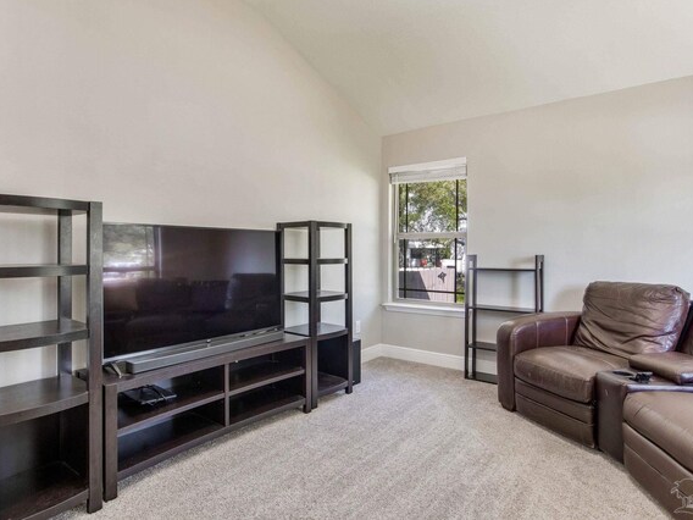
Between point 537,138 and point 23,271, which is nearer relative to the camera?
point 23,271

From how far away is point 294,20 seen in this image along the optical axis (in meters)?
3.18

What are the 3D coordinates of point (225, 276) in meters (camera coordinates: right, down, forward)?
(-0.79, 0.11, 2.72)

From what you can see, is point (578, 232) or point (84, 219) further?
point (578, 232)

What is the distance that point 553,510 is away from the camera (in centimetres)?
183

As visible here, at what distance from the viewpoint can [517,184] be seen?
3637 millimetres

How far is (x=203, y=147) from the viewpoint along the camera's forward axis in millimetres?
2817

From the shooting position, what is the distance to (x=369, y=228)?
435cm

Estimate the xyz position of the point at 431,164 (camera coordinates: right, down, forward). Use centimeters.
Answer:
(84, -95, 413)

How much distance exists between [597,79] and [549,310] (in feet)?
5.96

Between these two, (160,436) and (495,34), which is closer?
(160,436)

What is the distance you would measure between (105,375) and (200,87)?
6.18ft

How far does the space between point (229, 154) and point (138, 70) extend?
748 millimetres

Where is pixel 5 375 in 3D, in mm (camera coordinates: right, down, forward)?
(-1623, 549, 1995)

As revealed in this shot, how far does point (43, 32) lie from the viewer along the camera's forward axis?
6.90 ft

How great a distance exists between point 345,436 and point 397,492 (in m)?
0.64

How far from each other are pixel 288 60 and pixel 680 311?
338cm

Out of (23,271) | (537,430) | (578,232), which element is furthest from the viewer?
(578,232)

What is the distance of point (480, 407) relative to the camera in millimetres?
3029

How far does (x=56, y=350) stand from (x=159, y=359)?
0.49 m

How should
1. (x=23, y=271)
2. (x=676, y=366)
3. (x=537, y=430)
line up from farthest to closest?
1. (x=537, y=430)
2. (x=676, y=366)
3. (x=23, y=271)

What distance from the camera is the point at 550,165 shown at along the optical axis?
137 inches

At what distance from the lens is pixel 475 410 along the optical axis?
2959mm
